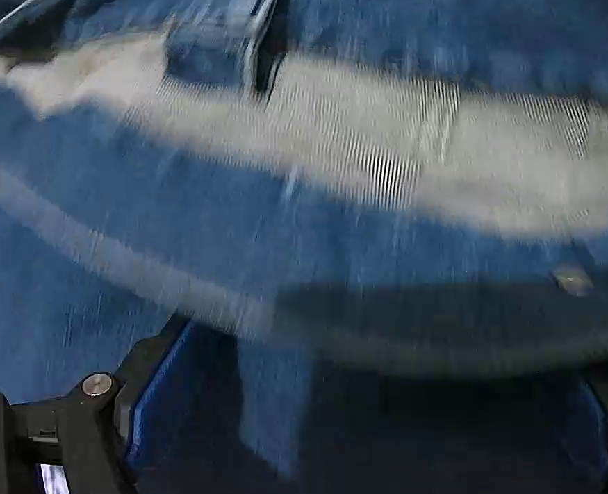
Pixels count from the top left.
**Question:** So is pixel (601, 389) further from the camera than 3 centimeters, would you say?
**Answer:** yes

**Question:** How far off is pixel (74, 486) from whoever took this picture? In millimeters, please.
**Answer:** around 56 millimeters

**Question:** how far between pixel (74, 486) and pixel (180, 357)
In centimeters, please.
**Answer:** around 4.4 centimeters

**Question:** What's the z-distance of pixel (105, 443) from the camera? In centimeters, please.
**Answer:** around 6.8 centimeters

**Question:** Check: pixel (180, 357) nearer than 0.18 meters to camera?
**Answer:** yes

